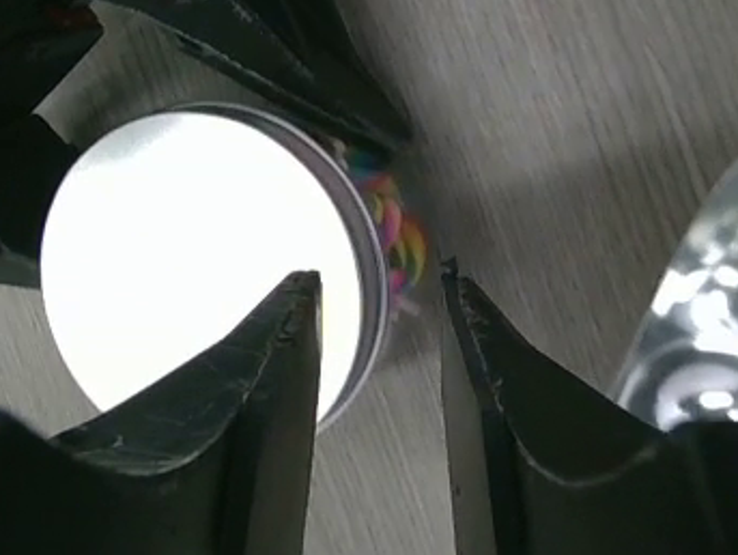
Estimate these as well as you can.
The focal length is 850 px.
**Question:** Please report the distance between the lens and pixel <713, 362>. Tell me briefly.
**Answer:** Roughly 0.168 metres from the viewpoint.

**Question:** Please report the distance between the lens and pixel <409, 541>. Tell me briefly.
**Answer:** Roughly 0.264 metres from the viewpoint.

**Question:** Please report the distance between the lens and pixel <704, 289>. Tell me briefly.
**Answer:** Roughly 0.163 metres from the viewpoint.

**Question:** Please report the distance between the lens and pixel <239, 465>. Tell me briefly.
**Answer:** Roughly 0.078 metres from the viewpoint.

**Question:** Please report the distance between the lens and pixel <259, 235>. Tell me briefly.
**Answer:** Roughly 0.181 metres from the viewpoint.

**Question:** Please report the distance between the lens and pixel <328, 33>. Tell me briefly.
**Answer:** Roughly 0.216 metres from the viewpoint.

